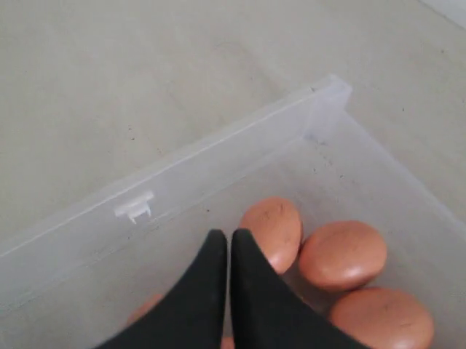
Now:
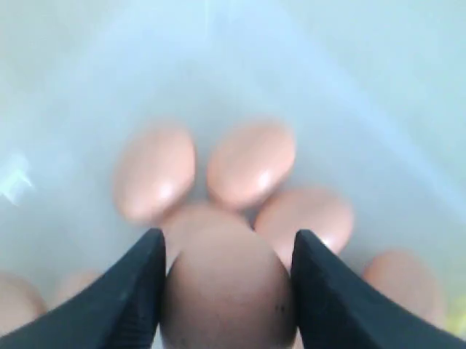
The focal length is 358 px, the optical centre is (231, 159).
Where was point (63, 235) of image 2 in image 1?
hidden
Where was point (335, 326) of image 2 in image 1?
on the gripper
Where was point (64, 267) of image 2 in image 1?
hidden
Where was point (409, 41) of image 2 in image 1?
out of view
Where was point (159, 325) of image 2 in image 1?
on the gripper
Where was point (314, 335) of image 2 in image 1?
on the gripper
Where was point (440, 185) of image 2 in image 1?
out of view
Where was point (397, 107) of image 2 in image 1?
out of view
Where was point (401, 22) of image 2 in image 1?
out of view
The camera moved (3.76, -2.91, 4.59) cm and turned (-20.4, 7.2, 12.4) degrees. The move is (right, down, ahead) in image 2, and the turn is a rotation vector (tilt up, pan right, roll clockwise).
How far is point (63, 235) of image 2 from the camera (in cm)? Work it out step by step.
Match in image 1: hidden, so can't triangulate
Estimated depth ≈ 22.4 cm
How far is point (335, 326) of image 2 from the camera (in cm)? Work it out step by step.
Match in image 1: it moves with the camera, so can't triangulate
Estimated depth ≈ 7.7 cm
